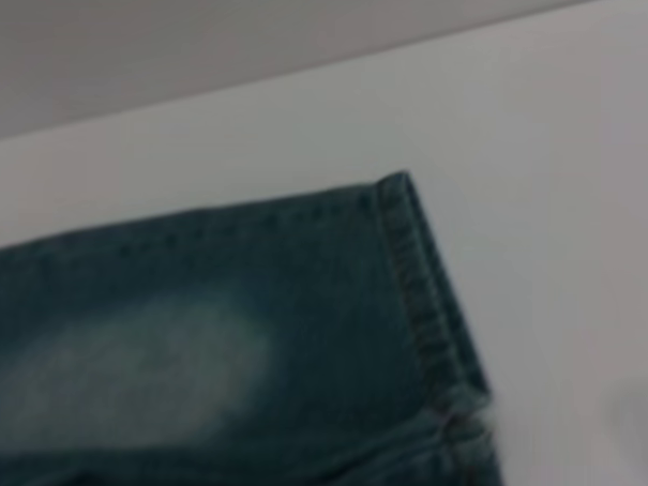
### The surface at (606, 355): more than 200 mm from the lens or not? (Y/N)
Y

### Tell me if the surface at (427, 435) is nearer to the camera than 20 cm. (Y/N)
N

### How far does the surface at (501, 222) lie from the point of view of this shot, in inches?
The camera is 13.1 in from the surface at (501, 222).

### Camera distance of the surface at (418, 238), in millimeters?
Its depth is about 333 mm.

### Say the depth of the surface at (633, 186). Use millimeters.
It's about 327 mm away.

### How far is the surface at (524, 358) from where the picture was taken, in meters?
Roughly 0.286 m from the viewpoint.

